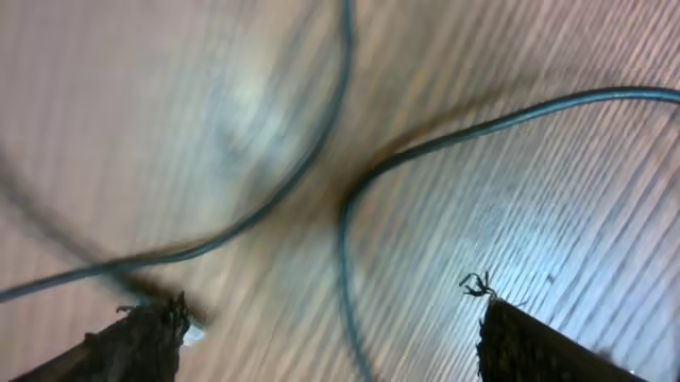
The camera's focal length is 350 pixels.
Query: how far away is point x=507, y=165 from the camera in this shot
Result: Around 14.5cm.
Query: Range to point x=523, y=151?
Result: Around 14.3cm.
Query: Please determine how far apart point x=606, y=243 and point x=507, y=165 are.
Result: Around 5.8cm.
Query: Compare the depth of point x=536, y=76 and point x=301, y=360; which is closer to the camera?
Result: Point x=536, y=76.
